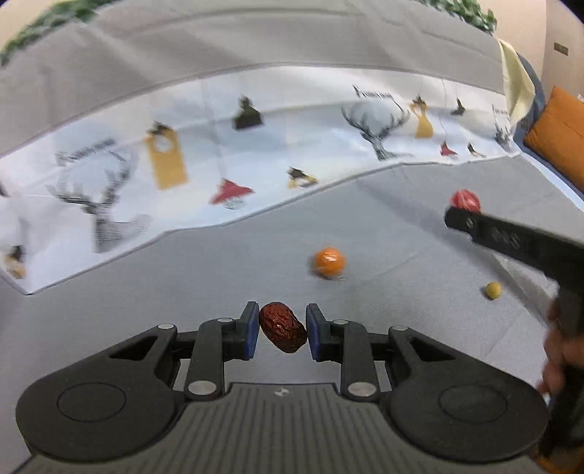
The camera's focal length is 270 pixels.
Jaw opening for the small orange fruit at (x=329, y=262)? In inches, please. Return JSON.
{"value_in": 1.8}
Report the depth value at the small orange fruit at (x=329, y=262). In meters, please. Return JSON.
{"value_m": 0.345}
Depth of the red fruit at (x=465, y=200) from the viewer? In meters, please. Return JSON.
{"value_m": 0.208}
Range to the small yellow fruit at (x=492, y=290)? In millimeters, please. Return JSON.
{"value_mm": 309}
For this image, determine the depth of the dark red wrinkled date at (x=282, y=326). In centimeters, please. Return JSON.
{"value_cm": 12.7}
